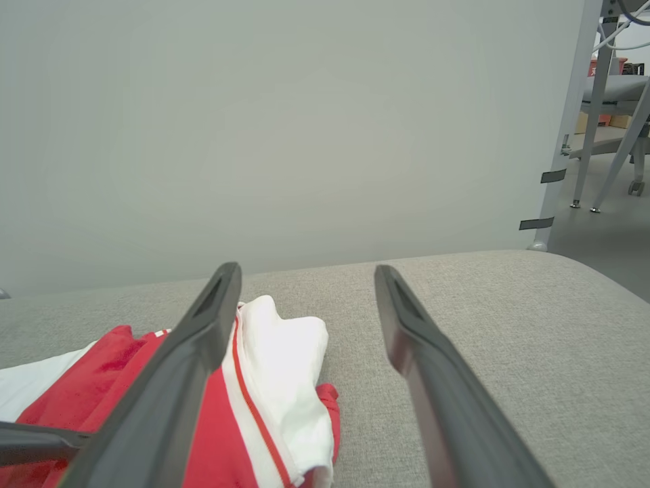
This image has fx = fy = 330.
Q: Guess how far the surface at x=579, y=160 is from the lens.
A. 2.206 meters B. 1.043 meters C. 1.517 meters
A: C
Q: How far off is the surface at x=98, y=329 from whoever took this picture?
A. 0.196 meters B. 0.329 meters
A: B
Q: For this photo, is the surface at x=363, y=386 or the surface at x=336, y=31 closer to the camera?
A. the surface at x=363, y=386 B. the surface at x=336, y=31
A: A
